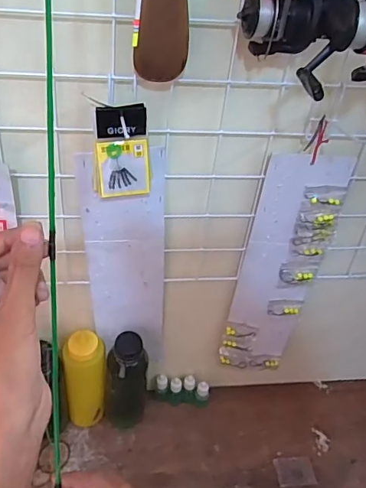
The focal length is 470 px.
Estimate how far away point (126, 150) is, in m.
0.46
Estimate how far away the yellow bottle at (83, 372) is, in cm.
71.8
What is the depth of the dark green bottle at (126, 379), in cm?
72.0
